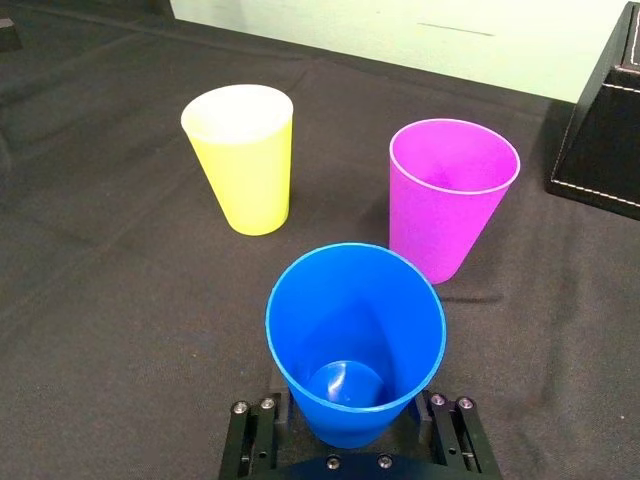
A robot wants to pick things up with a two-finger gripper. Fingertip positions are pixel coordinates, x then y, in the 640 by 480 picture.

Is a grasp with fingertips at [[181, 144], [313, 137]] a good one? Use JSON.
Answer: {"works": true}

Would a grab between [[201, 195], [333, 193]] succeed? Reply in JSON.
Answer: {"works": false, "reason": "slips"}

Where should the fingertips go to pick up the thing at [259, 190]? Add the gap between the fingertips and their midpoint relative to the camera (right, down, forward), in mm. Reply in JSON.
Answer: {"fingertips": [[176, 165], [311, 142]], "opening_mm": 85, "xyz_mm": [-49, -58, 247]}

